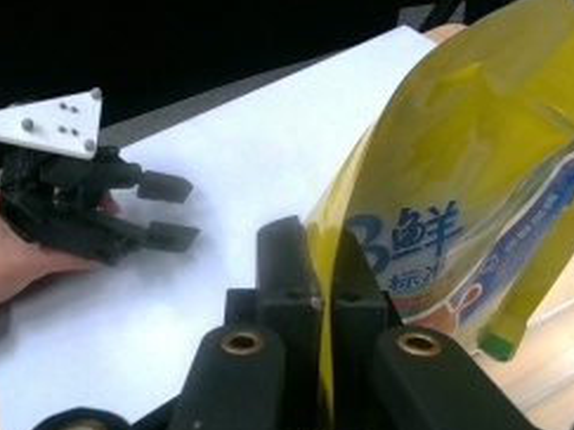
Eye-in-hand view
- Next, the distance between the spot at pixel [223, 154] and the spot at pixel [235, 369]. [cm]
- Looks like 42.4 cm.
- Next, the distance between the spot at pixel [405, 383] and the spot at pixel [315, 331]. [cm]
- Looks like 1.9 cm.
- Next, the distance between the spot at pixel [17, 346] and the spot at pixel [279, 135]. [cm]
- Looks like 28.5 cm.
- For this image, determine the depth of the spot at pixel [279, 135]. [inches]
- About 19.1 in.
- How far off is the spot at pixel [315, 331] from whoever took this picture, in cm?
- About 8.0 cm from the camera.
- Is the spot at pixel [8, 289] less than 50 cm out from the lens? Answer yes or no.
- yes
